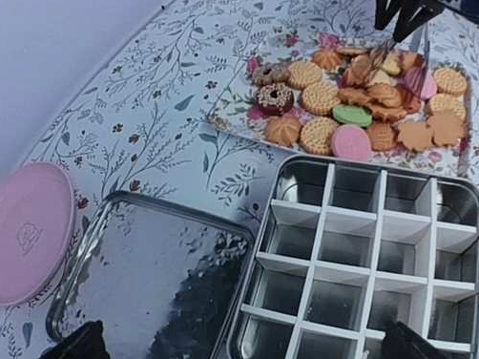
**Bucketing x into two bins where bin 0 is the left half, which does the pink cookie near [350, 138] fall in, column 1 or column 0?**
column 1

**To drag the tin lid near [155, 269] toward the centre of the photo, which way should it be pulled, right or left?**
right

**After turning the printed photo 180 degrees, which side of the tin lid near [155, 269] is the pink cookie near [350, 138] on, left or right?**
left

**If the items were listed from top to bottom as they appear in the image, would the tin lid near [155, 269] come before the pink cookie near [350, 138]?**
no

